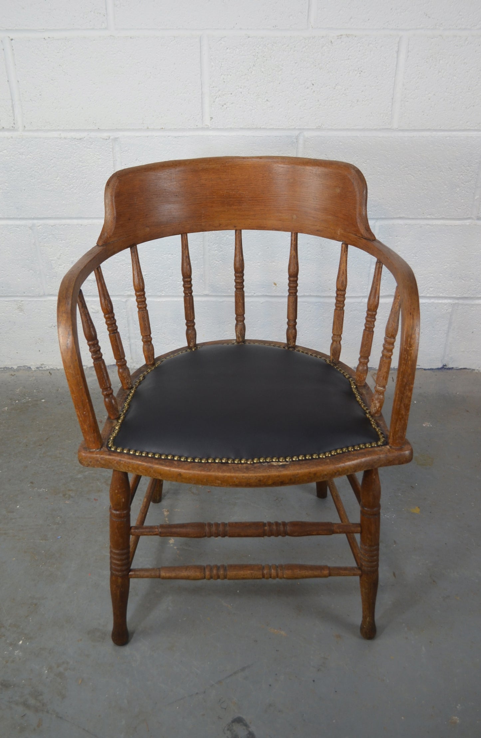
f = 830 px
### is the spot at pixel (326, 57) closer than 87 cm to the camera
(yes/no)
no

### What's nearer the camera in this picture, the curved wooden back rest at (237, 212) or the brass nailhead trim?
brass nailhead trim

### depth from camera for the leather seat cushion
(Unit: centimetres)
131

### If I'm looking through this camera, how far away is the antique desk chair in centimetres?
141

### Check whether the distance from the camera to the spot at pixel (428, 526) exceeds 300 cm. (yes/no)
no

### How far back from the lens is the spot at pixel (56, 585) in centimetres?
153

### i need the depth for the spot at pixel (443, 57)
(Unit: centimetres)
186

